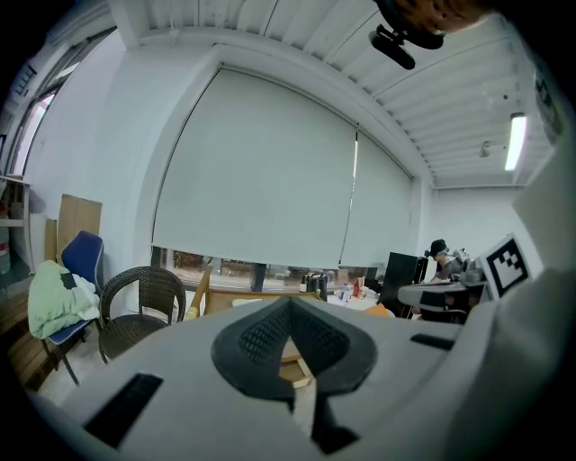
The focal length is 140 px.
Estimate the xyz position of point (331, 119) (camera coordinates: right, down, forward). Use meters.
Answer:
(0.520, -1.324, 1.310)

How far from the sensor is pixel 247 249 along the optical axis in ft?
3.504

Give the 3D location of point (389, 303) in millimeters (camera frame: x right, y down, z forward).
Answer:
(1338, 970, 1423)

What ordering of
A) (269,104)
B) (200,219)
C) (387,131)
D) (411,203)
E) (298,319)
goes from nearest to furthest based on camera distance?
1. (298,319)
2. (200,219)
3. (269,104)
4. (387,131)
5. (411,203)

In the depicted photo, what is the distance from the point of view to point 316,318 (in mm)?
81

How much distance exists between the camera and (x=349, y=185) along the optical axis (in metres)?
1.444

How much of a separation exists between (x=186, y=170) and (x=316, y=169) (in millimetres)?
1138

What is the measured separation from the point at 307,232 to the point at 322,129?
1151 mm

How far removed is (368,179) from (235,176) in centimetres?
161.8

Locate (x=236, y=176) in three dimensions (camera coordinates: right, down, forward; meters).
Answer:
(-0.407, -0.431, 0.995)

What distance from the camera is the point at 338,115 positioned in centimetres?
134.5

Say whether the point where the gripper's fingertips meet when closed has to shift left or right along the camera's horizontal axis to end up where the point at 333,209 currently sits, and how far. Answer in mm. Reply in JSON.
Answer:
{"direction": "right", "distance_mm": 466}

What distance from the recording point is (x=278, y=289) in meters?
1.373

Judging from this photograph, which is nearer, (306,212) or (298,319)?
(298,319)

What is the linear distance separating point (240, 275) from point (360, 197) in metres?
1.642

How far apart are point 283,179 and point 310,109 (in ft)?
3.087

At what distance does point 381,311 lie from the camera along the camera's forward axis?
3.696ft

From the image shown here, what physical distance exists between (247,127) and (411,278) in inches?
96.81

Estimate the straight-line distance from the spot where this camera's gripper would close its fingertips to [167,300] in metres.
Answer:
0.961

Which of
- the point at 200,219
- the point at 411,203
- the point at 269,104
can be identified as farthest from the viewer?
the point at 411,203

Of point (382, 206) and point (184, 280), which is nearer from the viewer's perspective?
point (184, 280)

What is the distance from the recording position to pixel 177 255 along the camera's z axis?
1.128 m

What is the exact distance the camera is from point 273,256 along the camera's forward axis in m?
1.151

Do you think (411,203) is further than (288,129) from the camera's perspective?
Yes

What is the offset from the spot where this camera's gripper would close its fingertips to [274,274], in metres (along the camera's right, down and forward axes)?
(-0.164, 0.441, 1.384)

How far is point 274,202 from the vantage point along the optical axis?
1124 millimetres

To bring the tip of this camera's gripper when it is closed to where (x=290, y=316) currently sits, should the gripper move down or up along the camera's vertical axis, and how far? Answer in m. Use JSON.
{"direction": "down", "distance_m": 0.020}
